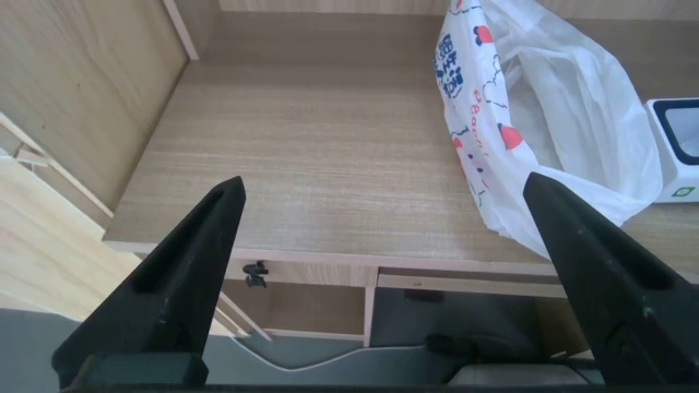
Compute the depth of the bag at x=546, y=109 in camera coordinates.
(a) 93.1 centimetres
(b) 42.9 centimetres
b
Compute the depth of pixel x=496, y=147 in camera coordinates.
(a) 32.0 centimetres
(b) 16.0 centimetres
a
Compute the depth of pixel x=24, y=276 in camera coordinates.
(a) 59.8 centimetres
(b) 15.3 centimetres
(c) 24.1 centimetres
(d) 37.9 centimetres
a
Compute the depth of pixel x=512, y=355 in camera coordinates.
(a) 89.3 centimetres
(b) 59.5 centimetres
a
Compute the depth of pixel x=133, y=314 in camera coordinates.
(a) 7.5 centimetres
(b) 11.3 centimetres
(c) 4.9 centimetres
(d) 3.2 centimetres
a
